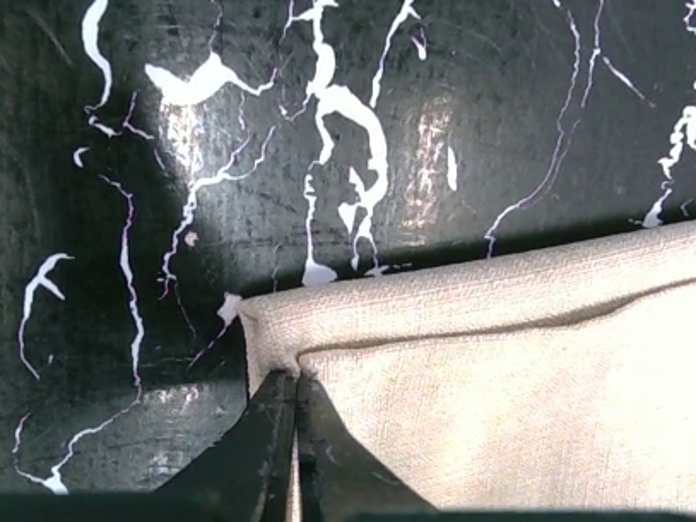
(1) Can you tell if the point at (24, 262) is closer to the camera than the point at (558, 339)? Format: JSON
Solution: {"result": true}
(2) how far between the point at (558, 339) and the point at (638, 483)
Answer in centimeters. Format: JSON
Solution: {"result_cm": 7.3}
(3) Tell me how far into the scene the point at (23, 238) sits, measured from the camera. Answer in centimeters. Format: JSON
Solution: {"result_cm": 12.3}
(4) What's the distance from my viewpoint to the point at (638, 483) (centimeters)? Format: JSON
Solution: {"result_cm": 21.1}
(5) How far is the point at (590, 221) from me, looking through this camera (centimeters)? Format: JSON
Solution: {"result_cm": 17.8}
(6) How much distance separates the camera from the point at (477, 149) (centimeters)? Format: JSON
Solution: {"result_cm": 15.7}
